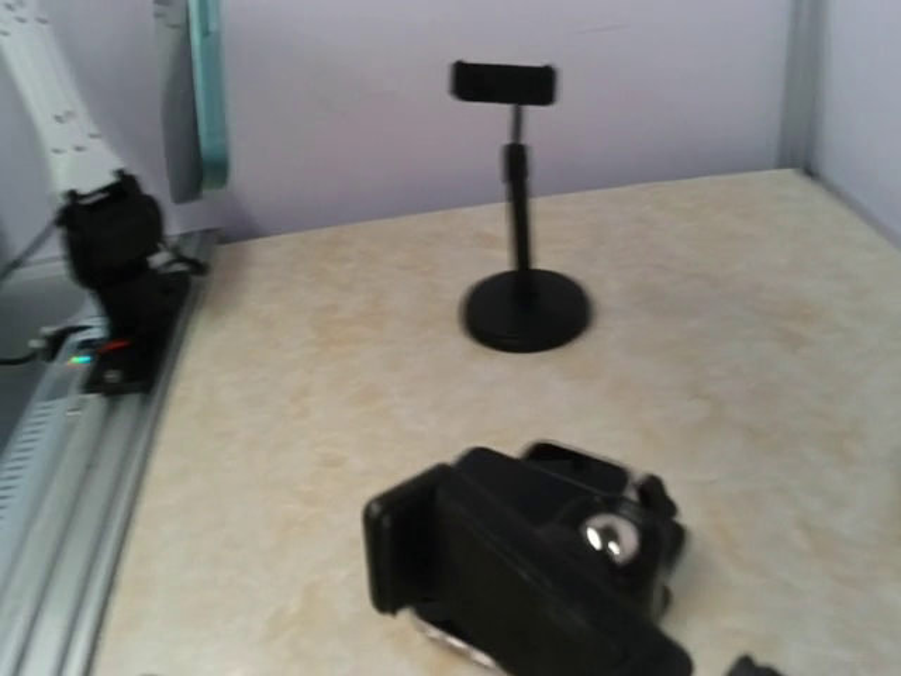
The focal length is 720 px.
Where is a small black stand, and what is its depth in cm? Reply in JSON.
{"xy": [527, 309], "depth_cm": 59.7}
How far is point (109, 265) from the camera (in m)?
0.57
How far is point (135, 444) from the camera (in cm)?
52.6
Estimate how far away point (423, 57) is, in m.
0.76
